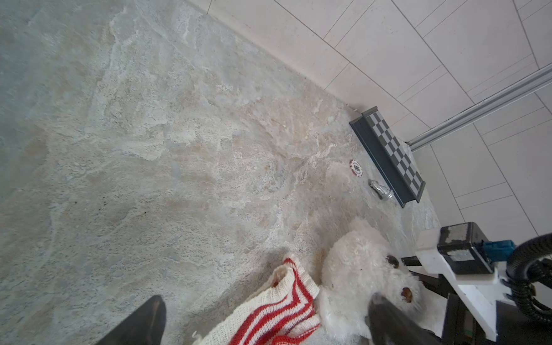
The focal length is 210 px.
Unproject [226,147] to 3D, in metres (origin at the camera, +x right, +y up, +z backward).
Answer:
(-0.071, 0.031, -0.293)

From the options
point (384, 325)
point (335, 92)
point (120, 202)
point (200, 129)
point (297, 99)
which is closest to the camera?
point (384, 325)

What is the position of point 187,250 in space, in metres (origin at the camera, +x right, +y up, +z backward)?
(-0.092, -0.075, -0.208)

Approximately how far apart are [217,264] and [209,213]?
54 millimetres

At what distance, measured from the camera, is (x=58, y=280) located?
0.146 meters

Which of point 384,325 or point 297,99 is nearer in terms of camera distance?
point 384,325

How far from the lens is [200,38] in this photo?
14.04 inches

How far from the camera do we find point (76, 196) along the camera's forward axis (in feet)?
0.568

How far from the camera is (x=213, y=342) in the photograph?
17.0cm

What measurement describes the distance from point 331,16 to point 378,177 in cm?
35.4

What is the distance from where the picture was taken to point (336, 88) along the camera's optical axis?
605 mm

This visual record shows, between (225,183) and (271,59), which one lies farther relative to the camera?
(271,59)

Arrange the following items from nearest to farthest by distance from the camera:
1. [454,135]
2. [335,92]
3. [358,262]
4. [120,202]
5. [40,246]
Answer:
1. [40,246]
2. [120,202]
3. [358,262]
4. [335,92]
5. [454,135]

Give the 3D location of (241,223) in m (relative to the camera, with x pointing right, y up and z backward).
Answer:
(-0.044, -0.061, -0.258)

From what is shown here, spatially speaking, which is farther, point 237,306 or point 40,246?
point 237,306

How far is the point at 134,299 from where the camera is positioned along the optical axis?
0.549ft

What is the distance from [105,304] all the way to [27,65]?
0.726 feet

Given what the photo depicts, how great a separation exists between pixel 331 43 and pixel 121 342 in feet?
1.890

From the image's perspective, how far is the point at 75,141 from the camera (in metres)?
0.190

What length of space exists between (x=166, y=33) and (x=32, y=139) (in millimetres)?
226

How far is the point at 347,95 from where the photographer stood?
631 millimetres

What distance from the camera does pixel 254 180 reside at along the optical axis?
29.8 centimetres

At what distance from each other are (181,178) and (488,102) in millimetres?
897
